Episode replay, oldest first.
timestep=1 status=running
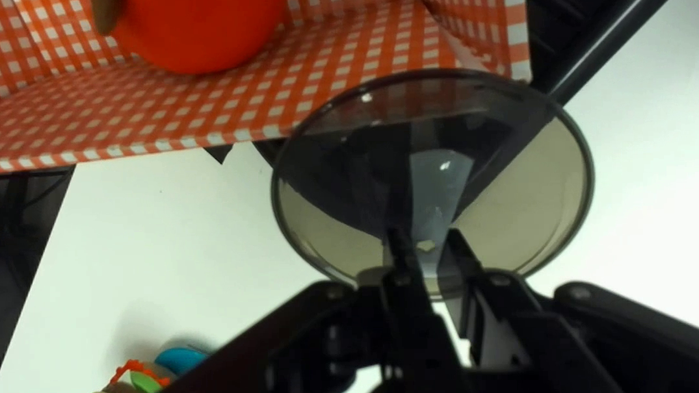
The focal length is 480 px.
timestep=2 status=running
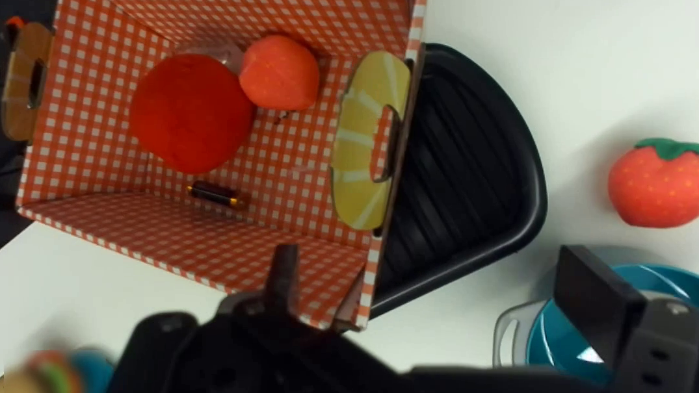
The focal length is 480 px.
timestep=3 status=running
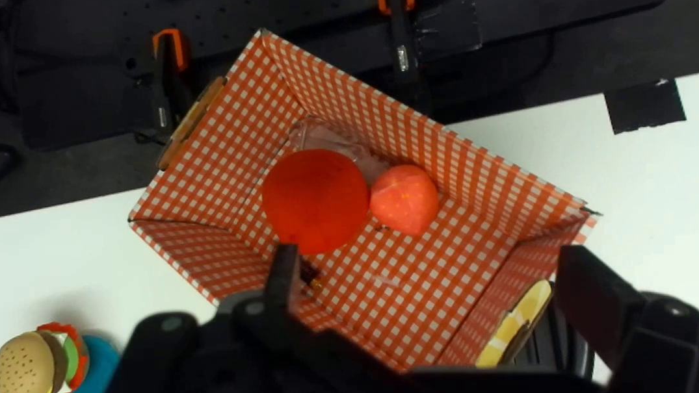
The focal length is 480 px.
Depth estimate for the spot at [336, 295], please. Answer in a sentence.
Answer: Looking through the camera, the spot at [336, 295] is about 15.6 inches away.
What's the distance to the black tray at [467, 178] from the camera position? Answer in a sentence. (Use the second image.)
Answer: The image puts the black tray at [467, 178] at a depth of 13.7 inches.
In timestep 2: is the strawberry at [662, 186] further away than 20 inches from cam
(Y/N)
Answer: N.
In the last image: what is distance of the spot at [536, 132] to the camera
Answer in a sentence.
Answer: The spot at [536, 132] has a depth from the camera of 15.7 inches.
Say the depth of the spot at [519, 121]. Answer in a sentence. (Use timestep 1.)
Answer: The range from the camera to the spot at [519, 121] is 6.2 inches.
